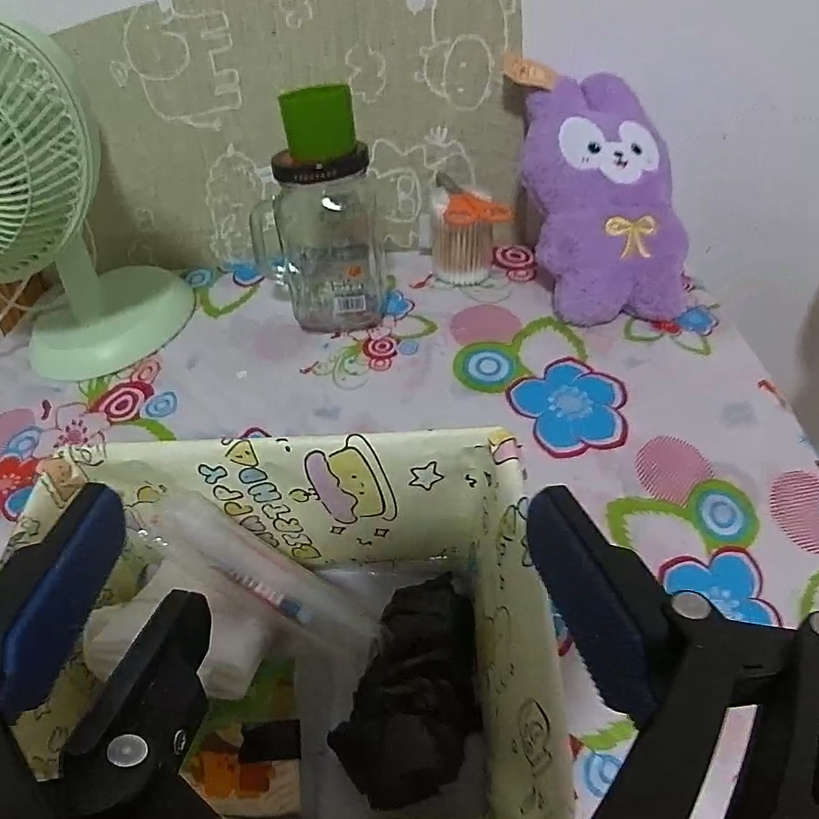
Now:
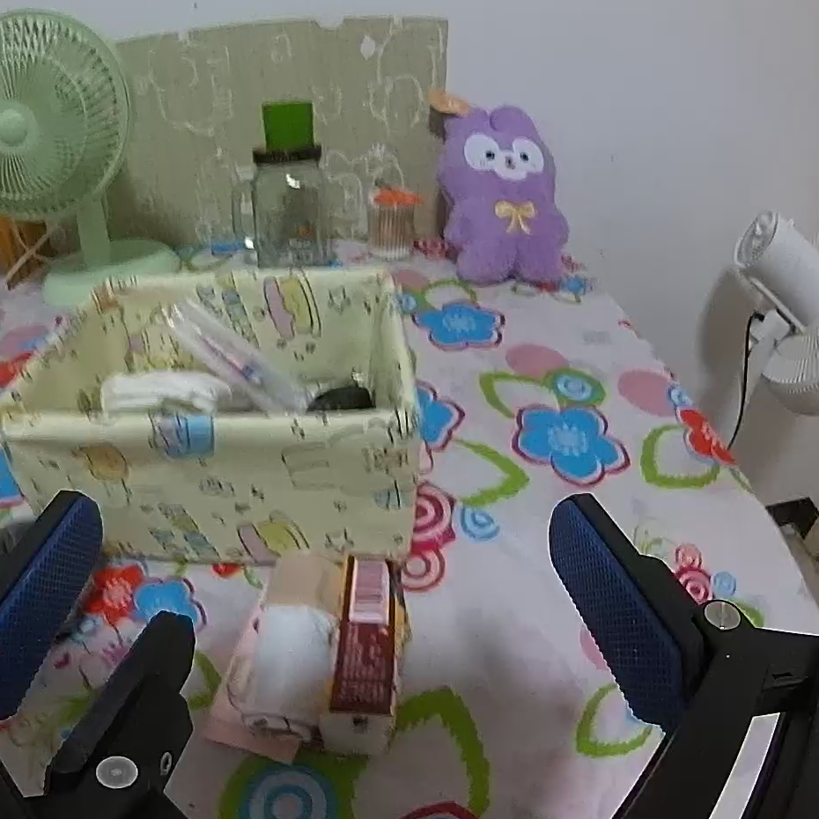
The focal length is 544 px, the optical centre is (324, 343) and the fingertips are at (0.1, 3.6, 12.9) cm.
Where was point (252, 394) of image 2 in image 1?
[300, 633]
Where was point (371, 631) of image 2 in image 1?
out of view
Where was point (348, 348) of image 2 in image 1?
[438, 527]
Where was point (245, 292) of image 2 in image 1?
[275, 471]
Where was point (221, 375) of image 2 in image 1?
[250, 615]
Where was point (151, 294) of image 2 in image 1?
[136, 472]
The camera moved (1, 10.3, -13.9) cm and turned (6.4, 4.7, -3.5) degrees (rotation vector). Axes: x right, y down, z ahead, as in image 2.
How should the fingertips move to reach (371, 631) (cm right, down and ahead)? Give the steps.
Match in image 1: out of view, so can't triangulate
Depth by eye ≈ 17.3 cm
Right of the camera ≈ 1.7 cm
Down from the camera ≈ 10.2 cm
Offset = (right, down, depth) - fingertips = (1.7, 10.2, 17.3) - (0.1, 3.6, 12.9) = (1.6, 6.6, 4.4) cm
If I closed now, would that point be between the fingertips? no
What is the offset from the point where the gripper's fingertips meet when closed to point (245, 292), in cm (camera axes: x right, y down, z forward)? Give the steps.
Match in image 1: (275, 471)
Lens distortion: small
Corrected for the turn = (275, 471) rotated by (-6.4, -4.7, 3.5) degrees = (217, 534)
Parallax in y = 534 - 292 = 242 px
Pixels from centre = 534 - 343 = 191 px
Depth = (focal length · move down - pixels from centre · move ahead) / parallax = (544 · 10.3 - 191 · (-13.9)) / 242 = (5603.2 - (-2654.9)) / 242 = 8258.1 / 242 = 34.1 cm
Right of the camera = (x - centre x) · depth / focal length = (245 - 324) · 34.1 / 544 = -5.0 cm
Down from the camera = (y - centre y) · depth / focal length = (292 - 343) · 34.1 / 544 = -3.2 cm
Offset = (right, down, depth) - fingertips = (-5.0, -3.2, 34.1) - (0.1, 3.6, 12.9) = (-5.1, -6.8, 21.2) cm
If I closed now, would that point be between the fingertips? no
